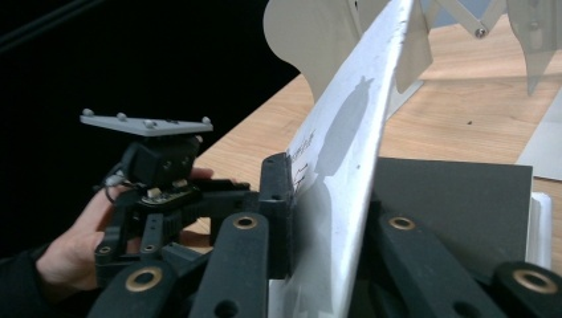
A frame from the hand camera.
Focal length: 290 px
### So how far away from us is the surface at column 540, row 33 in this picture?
About 8.6 in

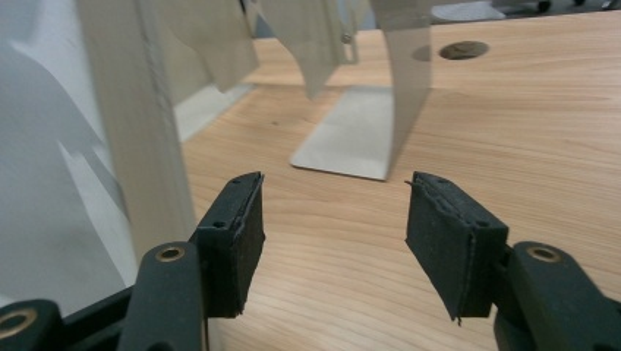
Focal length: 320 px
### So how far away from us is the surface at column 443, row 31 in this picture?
About 15.4 in

